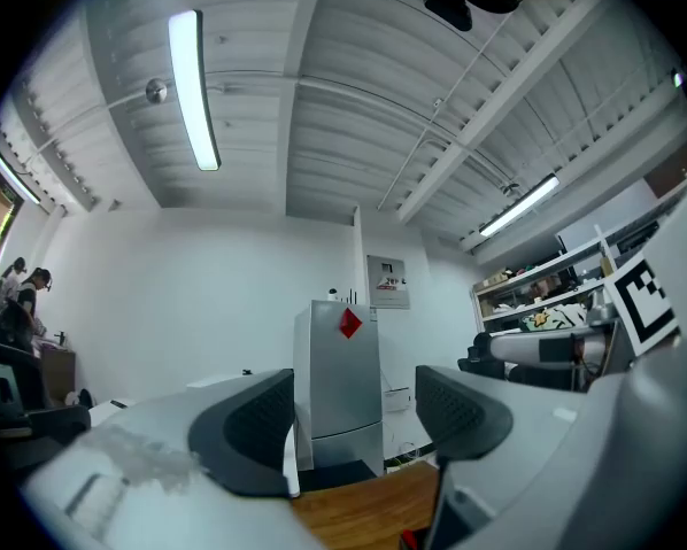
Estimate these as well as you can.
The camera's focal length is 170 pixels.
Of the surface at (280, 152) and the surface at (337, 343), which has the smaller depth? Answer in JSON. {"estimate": "surface at (337, 343)"}
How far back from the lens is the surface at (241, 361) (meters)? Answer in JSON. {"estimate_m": 1.26}
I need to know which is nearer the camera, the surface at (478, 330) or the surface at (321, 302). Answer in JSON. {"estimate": "surface at (321, 302)"}
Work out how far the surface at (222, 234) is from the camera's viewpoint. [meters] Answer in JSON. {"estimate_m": 1.64}
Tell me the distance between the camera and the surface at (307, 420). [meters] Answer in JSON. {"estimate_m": 0.82}
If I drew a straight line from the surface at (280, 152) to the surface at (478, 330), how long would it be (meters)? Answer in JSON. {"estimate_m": 3.27}
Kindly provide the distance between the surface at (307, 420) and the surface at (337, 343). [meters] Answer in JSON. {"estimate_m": 0.50}
